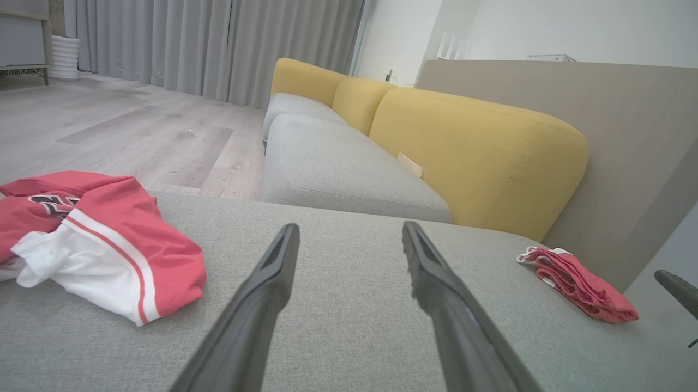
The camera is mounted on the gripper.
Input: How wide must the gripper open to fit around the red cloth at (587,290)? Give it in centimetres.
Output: 5.4
